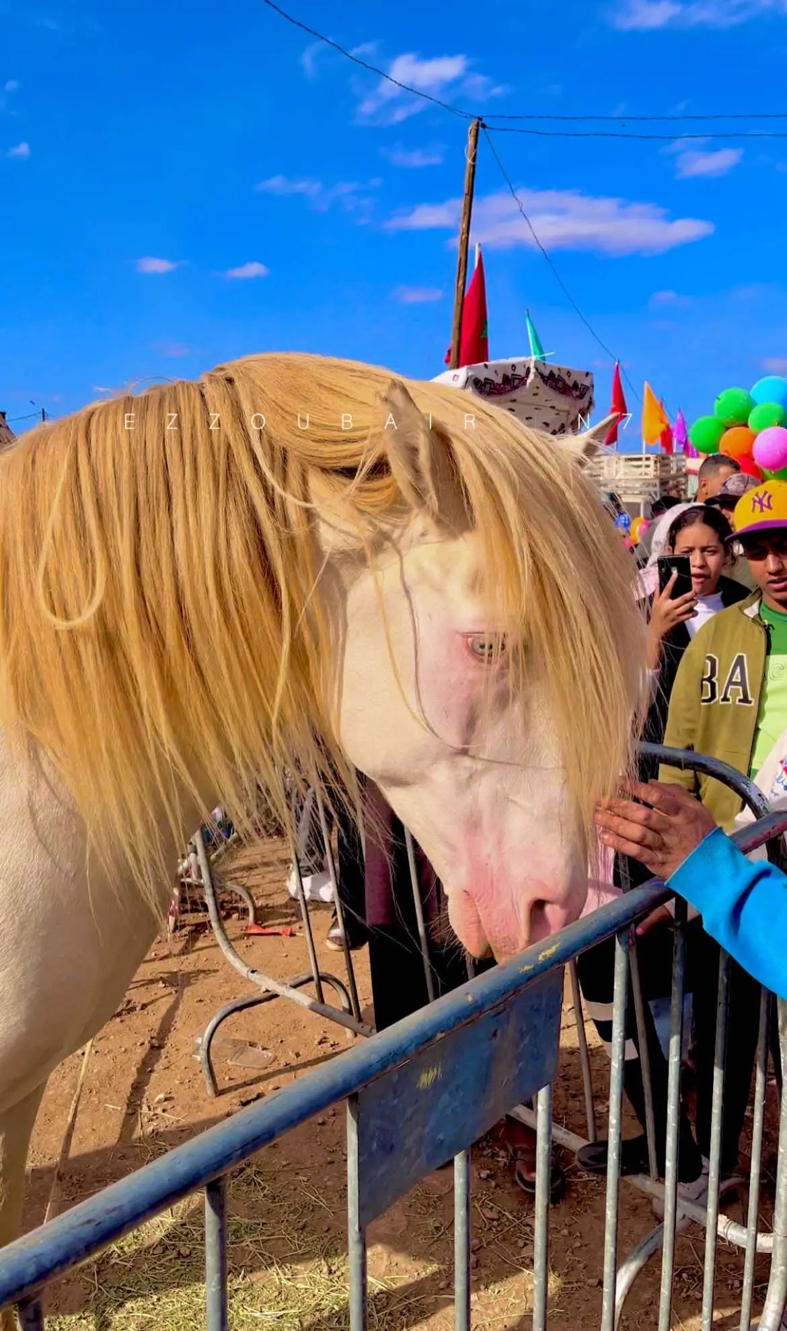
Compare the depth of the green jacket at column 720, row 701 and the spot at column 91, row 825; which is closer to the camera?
the spot at column 91, row 825
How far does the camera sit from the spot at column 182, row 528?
~1.36 m
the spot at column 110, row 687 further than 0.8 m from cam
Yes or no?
yes
